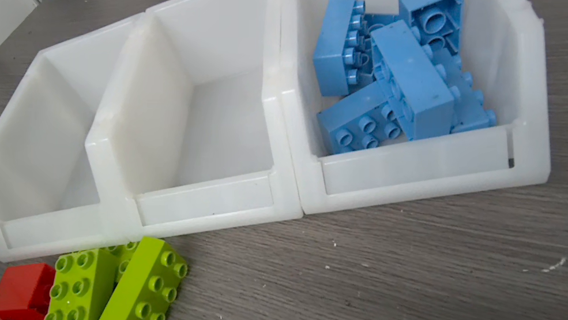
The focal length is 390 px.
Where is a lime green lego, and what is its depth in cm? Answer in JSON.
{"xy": [134, 316], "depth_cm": 22.6}
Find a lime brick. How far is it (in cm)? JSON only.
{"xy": [80, 290], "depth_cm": 23.1}
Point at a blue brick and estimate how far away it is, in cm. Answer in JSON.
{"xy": [430, 6], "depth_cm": 23.3}
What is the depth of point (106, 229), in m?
0.260
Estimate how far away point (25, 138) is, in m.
0.329
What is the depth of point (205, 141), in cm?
32.6
